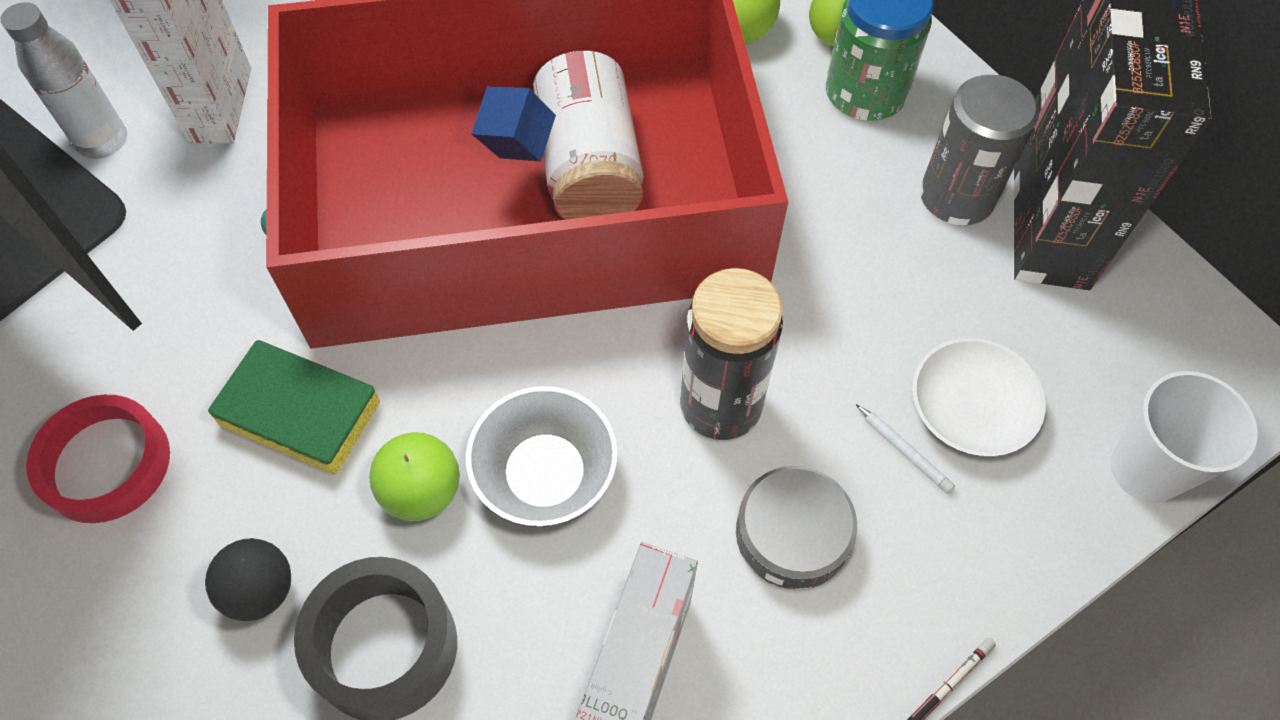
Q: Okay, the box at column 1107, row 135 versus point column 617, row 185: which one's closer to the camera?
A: box at column 1107, row 135
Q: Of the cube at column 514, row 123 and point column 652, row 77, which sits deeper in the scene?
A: point column 652, row 77
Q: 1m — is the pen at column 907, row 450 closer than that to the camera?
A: Yep.
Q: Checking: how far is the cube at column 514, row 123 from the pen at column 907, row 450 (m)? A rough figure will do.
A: 0.40
